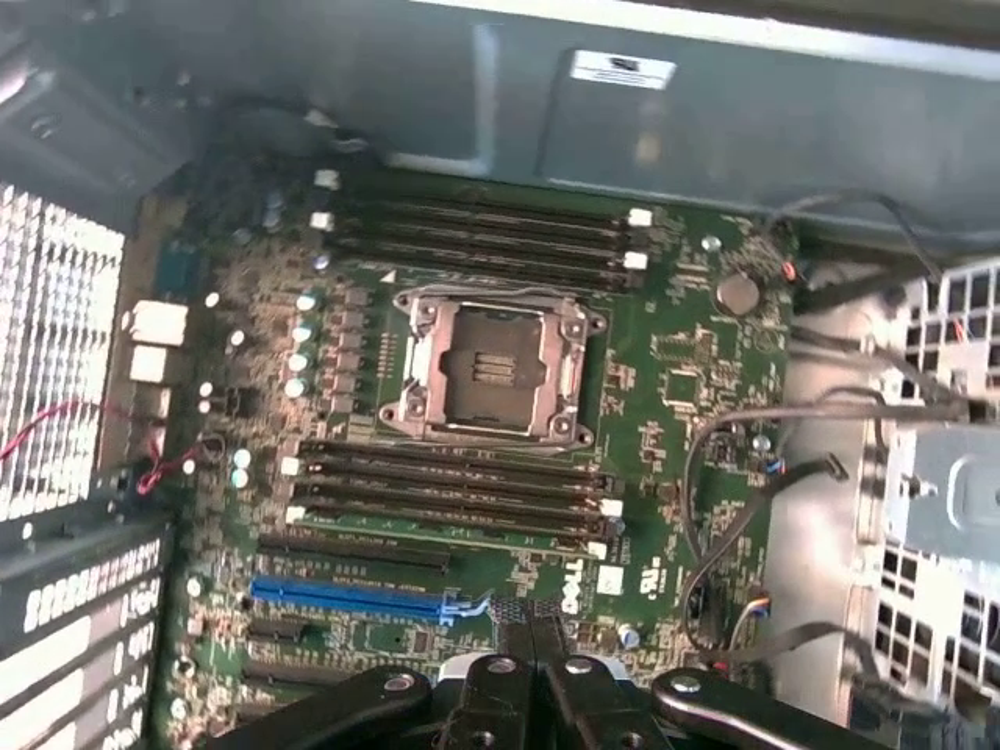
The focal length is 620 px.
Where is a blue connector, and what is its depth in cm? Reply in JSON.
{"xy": [297, 592], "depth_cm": 28.6}
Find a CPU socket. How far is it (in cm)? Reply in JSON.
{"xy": [494, 355], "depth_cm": 29.8}
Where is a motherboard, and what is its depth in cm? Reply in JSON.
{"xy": [449, 389], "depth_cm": 29.6}
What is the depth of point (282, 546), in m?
0.286
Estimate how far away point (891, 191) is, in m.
0.259
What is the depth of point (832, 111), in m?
0.198
